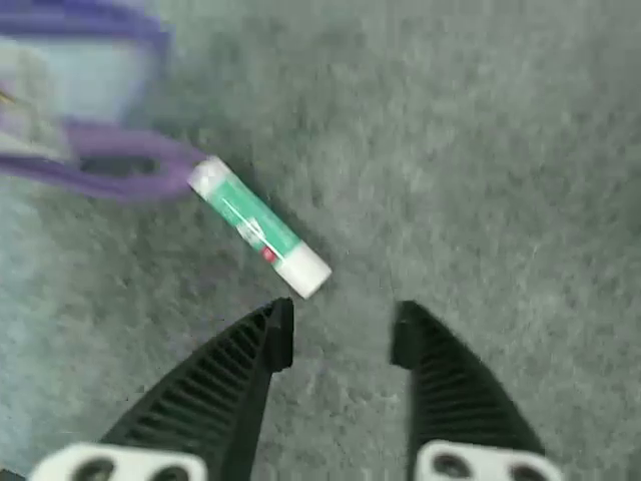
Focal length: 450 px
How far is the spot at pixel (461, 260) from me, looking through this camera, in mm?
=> It's 222 millimeters away.
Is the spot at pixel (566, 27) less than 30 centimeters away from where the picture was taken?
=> Yes
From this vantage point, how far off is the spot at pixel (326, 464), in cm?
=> Roughly 23.3 centimeters.
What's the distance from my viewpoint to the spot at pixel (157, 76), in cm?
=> Close to 23.4 centimeters.
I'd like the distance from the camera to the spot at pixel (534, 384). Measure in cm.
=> Close to 22.2 centimeters.
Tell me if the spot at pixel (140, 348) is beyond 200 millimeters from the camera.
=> Yes
